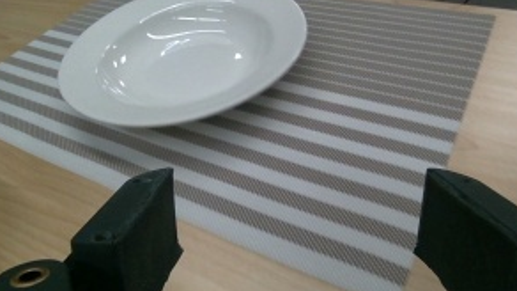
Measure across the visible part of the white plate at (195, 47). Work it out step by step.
Physical size ≈ 20.4 cm
Edge pixels: (59, 85), (305, 23)
Apparent size = sqrt((305 - 59)^2 + (85 - 23)^2) = 254 px
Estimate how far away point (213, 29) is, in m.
0.38
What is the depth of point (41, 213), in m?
0.27
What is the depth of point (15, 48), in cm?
43.2
